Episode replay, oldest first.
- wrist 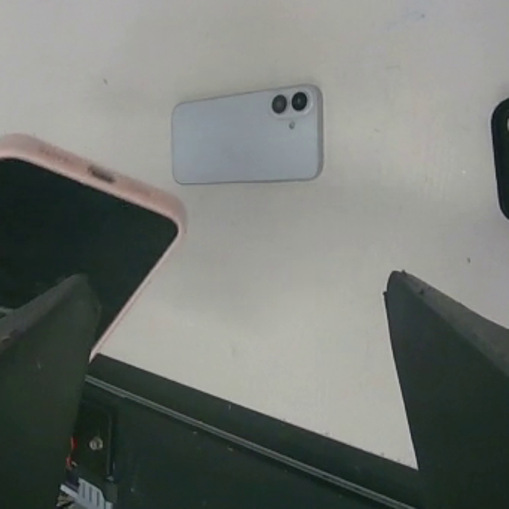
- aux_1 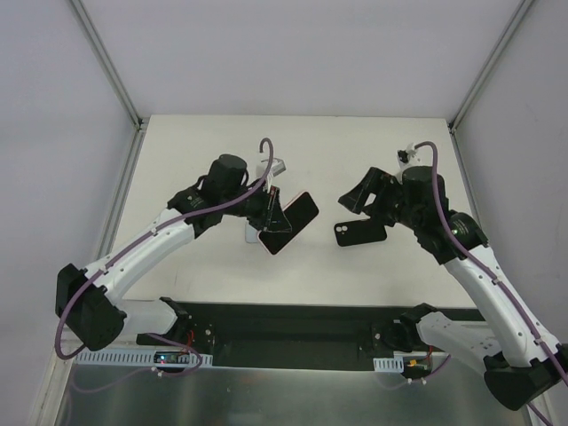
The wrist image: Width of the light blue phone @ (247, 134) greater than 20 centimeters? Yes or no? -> no
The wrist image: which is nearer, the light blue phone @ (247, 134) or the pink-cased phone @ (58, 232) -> The pink-cased phone is closer to the camera.
